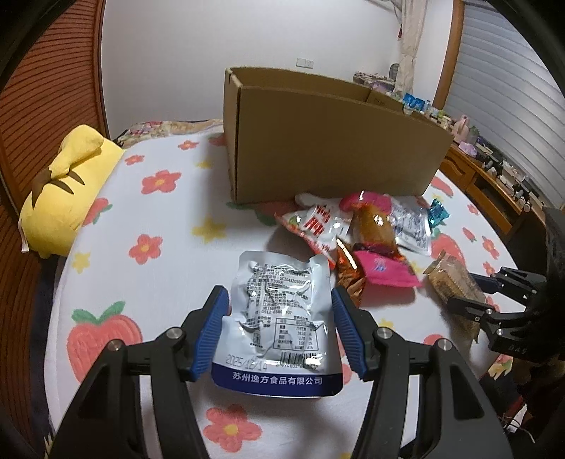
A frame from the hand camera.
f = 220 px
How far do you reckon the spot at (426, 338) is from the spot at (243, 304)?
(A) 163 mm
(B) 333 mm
(A)
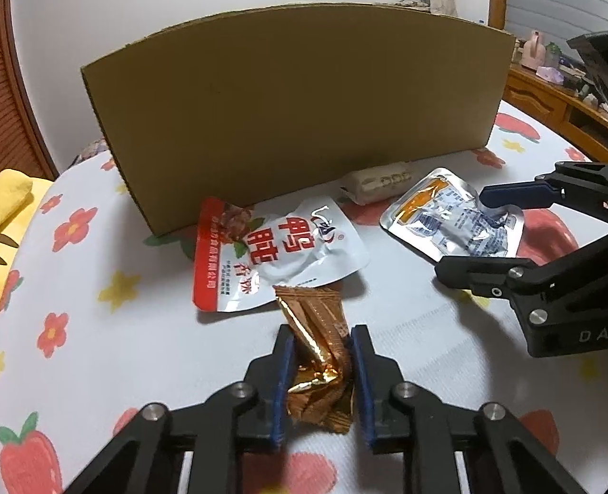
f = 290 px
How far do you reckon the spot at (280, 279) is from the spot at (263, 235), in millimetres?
25 mm
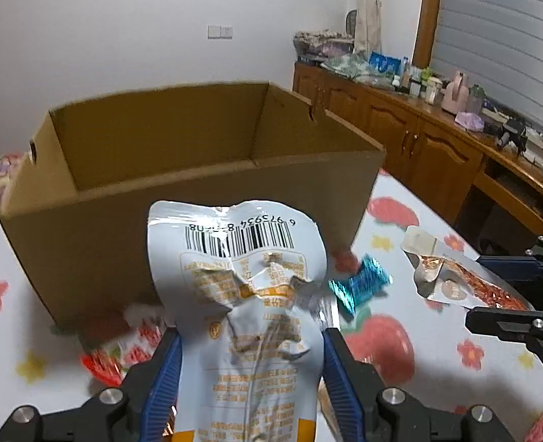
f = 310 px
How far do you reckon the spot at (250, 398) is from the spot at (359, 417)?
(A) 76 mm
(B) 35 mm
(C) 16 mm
(B)
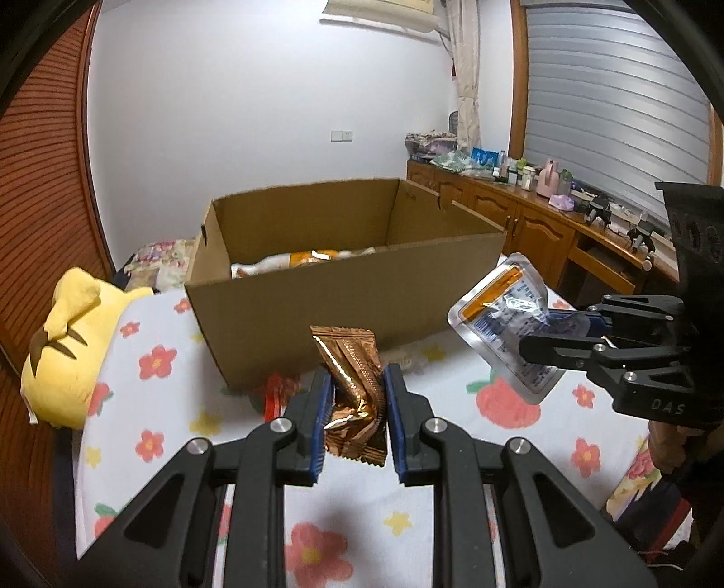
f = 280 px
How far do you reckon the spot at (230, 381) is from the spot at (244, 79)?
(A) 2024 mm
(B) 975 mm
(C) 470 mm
(A)
